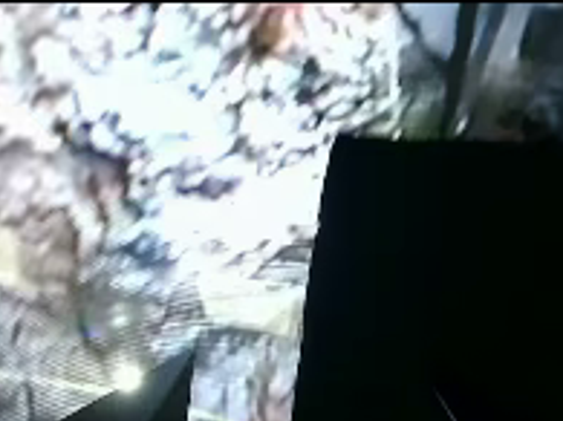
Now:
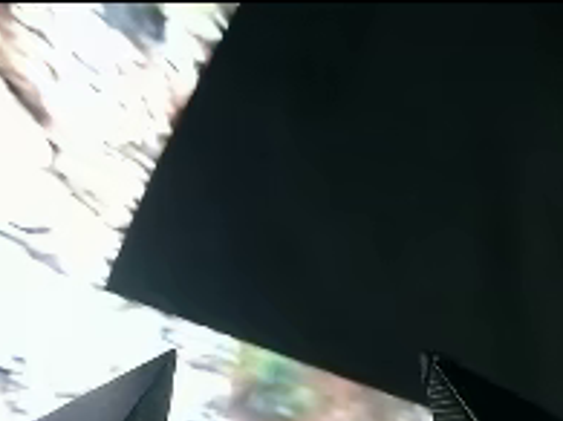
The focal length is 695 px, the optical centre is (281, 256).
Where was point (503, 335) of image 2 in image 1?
out of view
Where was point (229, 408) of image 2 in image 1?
out of view
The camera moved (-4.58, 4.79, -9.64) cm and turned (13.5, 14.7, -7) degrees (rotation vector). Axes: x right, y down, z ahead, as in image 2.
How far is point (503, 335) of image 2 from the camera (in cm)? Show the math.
Match in image 1: out of view, so can't triangulate
Depth by eye ≈ 33.3 cm
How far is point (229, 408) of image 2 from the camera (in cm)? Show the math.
Match in image 1: out of view, so can't triangulate
Depth by eye ≈ 28.4 cm
